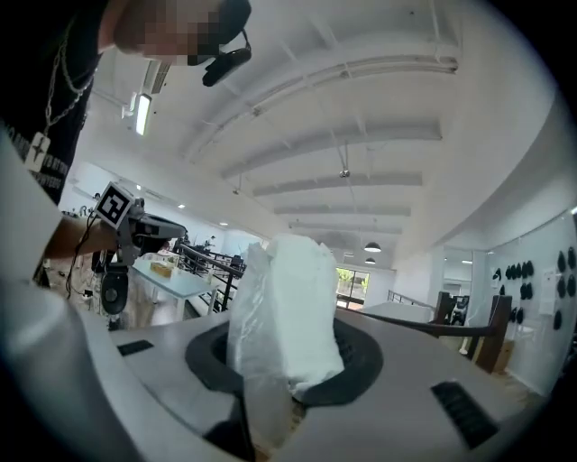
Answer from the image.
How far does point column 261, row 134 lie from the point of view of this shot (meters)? 2.516
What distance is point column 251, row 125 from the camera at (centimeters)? 228.2
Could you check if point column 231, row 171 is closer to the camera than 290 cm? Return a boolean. False
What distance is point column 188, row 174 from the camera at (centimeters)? 391.0
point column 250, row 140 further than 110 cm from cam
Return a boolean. True
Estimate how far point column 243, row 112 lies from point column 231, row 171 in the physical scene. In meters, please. 2.478
